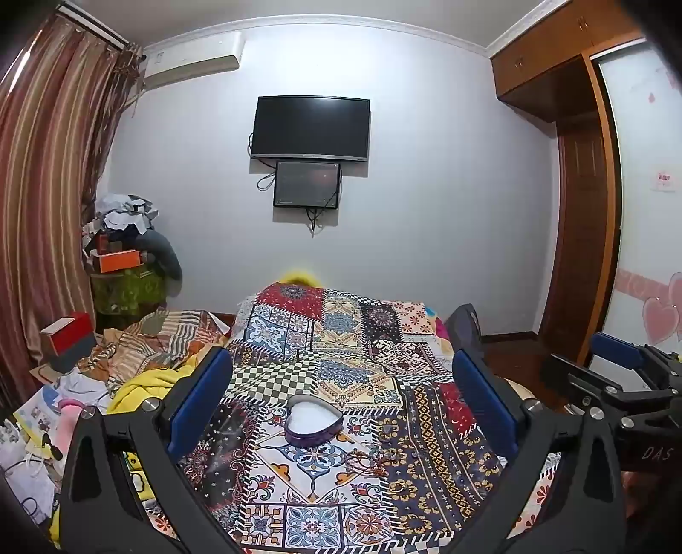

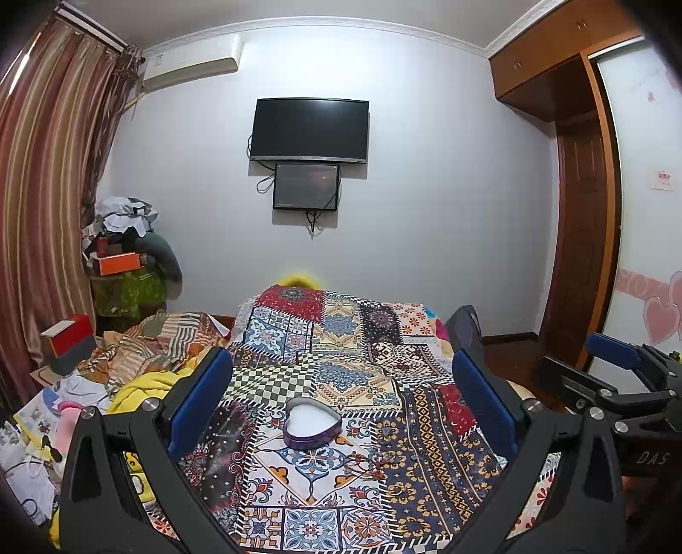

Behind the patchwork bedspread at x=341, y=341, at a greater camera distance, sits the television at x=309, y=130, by 0.60 meters.
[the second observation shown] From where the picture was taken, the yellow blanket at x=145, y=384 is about 0.44 meters away.
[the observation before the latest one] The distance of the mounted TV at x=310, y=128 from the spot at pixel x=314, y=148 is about 0.14 meters.
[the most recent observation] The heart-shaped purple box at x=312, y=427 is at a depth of 0.37 meters.
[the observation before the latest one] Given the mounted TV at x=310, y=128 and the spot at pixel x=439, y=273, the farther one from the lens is the spot at pixel x=439, y=273.
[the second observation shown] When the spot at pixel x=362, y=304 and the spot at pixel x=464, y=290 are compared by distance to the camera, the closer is the spot at pixel x=362, y=304.
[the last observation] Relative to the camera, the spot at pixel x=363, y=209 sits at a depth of 1.63 meters.
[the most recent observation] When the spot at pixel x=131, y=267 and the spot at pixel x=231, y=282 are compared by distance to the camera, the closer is the spot at pixel x=131, y=267.
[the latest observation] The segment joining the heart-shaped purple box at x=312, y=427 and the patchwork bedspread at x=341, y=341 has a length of 0.46 meters.
